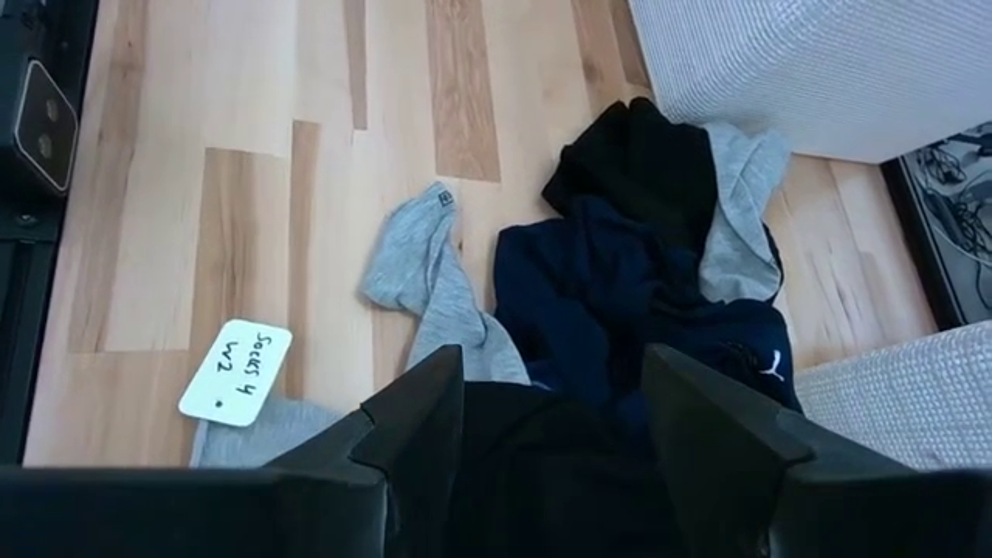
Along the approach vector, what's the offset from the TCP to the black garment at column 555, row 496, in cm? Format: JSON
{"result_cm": 8.2}
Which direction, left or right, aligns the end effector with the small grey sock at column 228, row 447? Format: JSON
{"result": "left"}
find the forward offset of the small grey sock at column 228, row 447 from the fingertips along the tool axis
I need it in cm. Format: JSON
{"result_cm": 8.3}
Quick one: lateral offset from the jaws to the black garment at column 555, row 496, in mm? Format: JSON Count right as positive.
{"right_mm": 12}
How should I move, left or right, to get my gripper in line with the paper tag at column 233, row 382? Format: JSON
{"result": "left"}
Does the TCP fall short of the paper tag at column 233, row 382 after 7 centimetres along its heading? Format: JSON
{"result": true}
